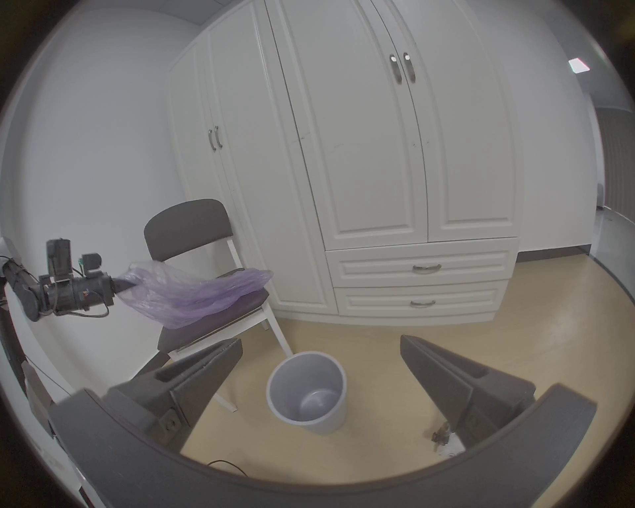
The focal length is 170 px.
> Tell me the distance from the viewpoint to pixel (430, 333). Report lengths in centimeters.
Close to 67.7 centimeters.
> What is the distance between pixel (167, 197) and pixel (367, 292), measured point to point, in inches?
That's roughly 48.0 inches.
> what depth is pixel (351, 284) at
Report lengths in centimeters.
73.9 centimeters, roughly.
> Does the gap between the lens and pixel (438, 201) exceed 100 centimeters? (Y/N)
N
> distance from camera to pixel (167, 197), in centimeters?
Estimated at 78.3 centimeters.
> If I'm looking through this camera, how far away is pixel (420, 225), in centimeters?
Its depth is about 54.2 centimeters.
